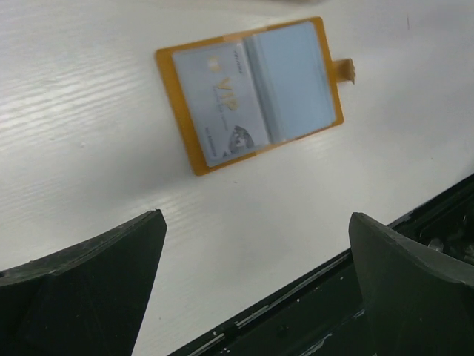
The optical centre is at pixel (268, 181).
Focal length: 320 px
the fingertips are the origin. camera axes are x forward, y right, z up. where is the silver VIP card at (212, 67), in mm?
(110, -41, 109)

